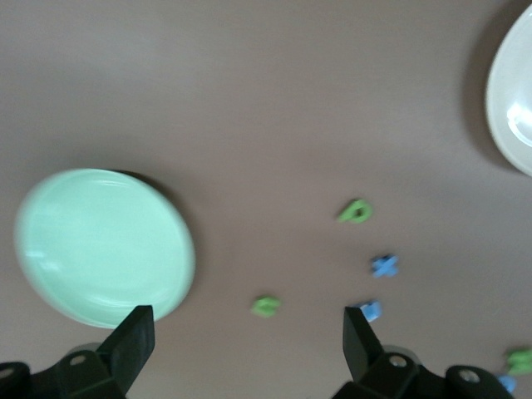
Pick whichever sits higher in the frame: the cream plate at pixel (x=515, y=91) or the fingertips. The cream plate at pixel (x=515, y=91)
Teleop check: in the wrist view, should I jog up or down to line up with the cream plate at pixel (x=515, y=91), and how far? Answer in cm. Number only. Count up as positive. +16
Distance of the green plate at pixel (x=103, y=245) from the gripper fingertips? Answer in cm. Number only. 30
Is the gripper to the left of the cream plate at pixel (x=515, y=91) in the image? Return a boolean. True
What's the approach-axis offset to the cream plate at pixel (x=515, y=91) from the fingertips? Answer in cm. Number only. 17
